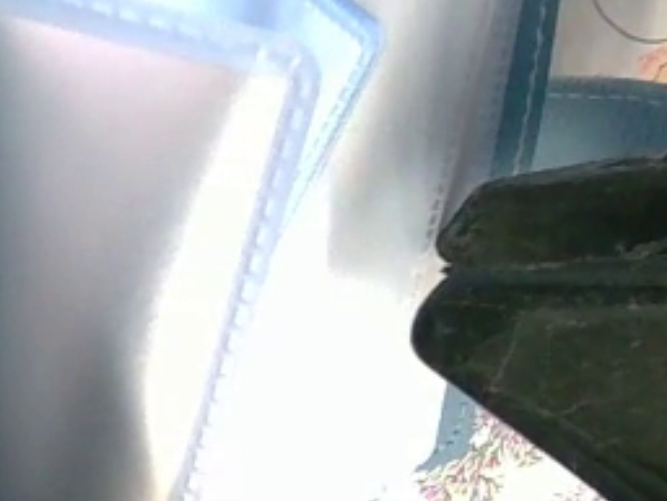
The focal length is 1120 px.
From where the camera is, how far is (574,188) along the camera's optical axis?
0.496 feet

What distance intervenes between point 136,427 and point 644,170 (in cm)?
7.8

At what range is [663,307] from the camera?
125 millimetres

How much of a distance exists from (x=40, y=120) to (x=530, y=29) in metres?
0.09

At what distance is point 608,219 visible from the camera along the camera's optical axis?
0.15 metres

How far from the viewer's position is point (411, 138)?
159mm

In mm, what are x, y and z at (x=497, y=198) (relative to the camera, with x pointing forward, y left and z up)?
(156, -20, 6)

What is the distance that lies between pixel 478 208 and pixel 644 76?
0.151 ft

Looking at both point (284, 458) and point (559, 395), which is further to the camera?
point (284, 458)

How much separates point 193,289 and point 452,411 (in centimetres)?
10.3

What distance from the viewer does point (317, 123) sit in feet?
0.47

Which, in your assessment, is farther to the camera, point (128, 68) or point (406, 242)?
point (406, 242)

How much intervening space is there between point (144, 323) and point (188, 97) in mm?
19

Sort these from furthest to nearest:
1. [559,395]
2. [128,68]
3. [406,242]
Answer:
[406,242] > [559,395] > [128,68]

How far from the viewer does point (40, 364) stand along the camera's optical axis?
0.309ft

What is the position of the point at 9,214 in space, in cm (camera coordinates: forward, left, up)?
(9.2, 2.7, 0.3)

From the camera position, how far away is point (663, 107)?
178mm

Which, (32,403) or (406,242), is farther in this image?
(406,242)

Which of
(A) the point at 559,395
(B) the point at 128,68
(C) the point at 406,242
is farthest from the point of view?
(C) the point at 406,242

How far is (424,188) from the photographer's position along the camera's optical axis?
0.16 meters

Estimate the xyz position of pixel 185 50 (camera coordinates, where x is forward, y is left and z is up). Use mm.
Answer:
(86, 11, 15)

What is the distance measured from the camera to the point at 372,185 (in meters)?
0.16

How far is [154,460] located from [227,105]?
0.03 m
